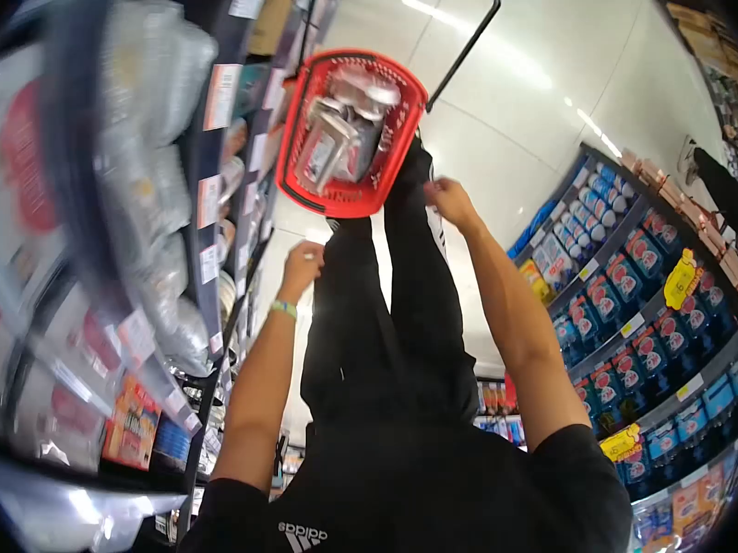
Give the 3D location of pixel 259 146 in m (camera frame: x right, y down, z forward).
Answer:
(-0.255, -0.300, 0.574)

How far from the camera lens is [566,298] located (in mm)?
949

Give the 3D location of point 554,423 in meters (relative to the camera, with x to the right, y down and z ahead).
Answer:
(0.189, 0.152, 0.214)

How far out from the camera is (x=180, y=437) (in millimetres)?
560

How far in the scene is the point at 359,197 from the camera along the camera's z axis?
0.862 m

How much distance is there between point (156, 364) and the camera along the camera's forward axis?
0.306m

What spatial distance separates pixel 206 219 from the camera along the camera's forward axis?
0.413 meters

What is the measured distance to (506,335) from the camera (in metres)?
0.345

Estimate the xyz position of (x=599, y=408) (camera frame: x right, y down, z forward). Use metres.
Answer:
(0.778, 0.454, 0.639)

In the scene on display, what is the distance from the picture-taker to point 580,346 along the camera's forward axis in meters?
0.836

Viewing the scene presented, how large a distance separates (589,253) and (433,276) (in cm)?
83.4

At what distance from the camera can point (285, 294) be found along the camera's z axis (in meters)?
0.482

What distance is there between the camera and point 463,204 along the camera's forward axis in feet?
1.500
